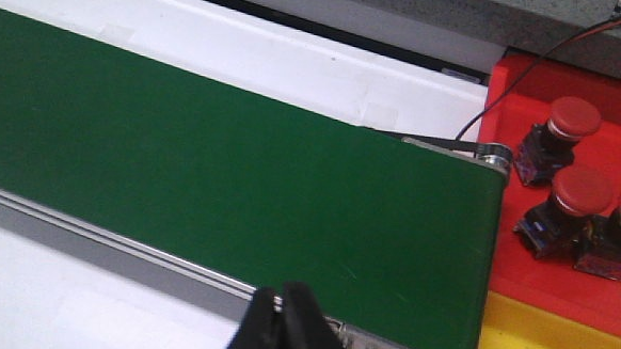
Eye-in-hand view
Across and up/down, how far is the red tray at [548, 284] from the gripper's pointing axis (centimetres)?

20.1 to the right, 14.0 down

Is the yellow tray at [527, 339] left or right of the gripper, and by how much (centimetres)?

17.2 to the right

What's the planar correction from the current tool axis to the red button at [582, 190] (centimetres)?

20.2 to the right, 5.8 down

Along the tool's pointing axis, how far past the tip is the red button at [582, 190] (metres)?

0.237

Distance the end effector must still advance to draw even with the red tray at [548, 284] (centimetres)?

25.1

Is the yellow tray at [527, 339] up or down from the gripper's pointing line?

down

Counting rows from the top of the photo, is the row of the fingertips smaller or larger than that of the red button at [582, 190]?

larger

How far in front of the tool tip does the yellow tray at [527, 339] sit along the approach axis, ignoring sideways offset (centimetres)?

21.4

